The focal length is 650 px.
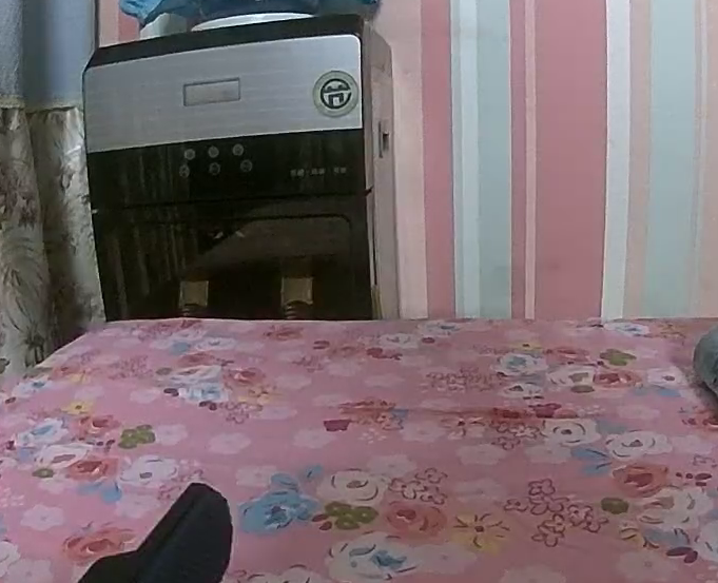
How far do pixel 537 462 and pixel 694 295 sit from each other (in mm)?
801

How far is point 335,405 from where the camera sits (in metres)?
0.436

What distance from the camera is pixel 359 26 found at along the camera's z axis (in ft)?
2.198

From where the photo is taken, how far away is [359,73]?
67.5cm

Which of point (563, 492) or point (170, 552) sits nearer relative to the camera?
point (170, 552)

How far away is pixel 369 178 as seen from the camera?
723mm

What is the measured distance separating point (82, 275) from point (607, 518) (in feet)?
3.104

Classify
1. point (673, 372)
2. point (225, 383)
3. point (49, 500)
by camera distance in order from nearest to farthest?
1. point (49, 500)
2. point (673, 372)
3. point (225, 383)

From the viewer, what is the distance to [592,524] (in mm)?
279

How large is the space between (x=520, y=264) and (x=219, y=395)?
689mm

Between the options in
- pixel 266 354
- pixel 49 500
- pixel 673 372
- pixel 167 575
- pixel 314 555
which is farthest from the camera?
pixel 266 354

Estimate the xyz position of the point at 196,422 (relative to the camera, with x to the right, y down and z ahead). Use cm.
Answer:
(-11.0, 8.5, 42.0)

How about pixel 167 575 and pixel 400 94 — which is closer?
pixel 167 575

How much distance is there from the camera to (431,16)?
94.8 cm

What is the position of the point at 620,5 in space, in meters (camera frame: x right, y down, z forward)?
(0.388, -0.452, 0.888)

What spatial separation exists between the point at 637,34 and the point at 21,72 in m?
0.904

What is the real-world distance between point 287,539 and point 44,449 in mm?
197

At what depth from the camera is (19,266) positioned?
2.465 ft

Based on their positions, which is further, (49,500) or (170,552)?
(49,500)

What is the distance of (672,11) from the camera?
0.873 m

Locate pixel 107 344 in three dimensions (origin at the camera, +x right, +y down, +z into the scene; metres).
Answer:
(-0.239, 0.047, 0.580)

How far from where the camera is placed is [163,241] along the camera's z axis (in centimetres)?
78.5

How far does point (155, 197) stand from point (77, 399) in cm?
34.6
